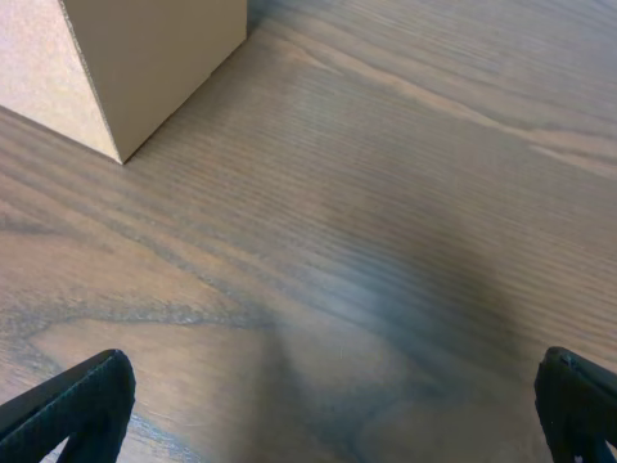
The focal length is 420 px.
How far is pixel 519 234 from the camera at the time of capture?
241mm

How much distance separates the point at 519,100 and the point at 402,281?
18.8cm

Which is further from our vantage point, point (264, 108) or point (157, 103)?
point (264, 108)

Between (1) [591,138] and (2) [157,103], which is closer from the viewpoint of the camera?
(2) [157,103]

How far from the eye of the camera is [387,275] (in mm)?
217

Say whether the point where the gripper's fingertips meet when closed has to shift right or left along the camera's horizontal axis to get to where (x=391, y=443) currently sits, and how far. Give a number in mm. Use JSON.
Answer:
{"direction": "right", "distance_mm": 31}

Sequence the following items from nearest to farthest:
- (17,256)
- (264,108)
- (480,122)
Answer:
(17,256), (264,108), (480,122)

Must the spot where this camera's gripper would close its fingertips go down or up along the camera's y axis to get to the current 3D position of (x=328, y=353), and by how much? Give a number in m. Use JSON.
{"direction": "down", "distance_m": 0.022}

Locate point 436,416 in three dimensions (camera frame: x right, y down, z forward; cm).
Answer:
(5.8, 8.3, 18.4)

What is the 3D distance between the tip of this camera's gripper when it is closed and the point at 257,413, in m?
0.095

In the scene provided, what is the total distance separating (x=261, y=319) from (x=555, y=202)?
7.85 inches

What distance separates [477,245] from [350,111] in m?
0.118

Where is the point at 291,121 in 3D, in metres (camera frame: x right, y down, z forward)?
(-0.011, -0.069, 0.263)

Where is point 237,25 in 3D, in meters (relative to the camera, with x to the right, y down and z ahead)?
(-0.047, -0.137, 0.277)

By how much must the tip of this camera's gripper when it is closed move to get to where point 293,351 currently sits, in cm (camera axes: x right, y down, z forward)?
(-1.1, 2.0, 9.6)

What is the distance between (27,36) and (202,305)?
13.4 centimetres

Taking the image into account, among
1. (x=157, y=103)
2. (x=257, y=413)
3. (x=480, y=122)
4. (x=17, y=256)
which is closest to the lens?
(x=257, y=413)

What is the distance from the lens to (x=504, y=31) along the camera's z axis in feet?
1.146

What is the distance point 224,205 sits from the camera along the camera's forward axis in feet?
0.740

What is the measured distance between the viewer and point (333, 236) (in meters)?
0.224

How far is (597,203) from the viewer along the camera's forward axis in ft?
0.859

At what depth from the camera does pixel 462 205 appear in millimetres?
247

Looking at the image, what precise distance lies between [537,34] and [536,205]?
0.197 meters

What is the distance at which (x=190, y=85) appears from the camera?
10.15 inches

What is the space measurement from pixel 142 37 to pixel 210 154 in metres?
0.067

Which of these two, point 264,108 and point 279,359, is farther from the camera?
point 264,108

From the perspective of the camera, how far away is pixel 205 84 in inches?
10.59
